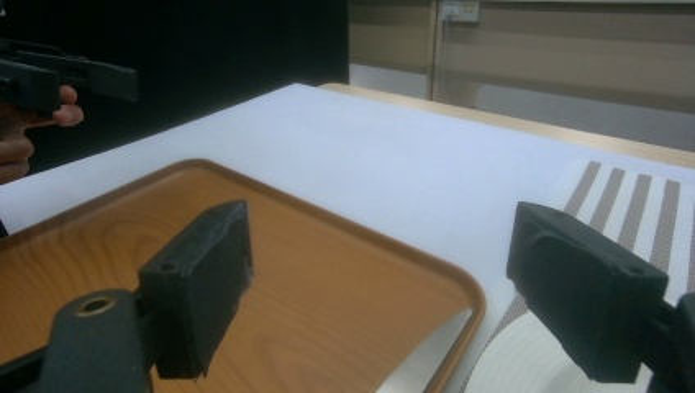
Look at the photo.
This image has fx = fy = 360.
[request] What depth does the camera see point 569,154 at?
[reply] 16.4 in
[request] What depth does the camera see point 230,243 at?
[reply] 3.1 in
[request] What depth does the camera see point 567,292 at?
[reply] 2.7 in
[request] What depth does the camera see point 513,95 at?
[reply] 62.3 in
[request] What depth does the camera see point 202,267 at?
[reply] 2.6 in
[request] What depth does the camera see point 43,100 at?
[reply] 8.5 in
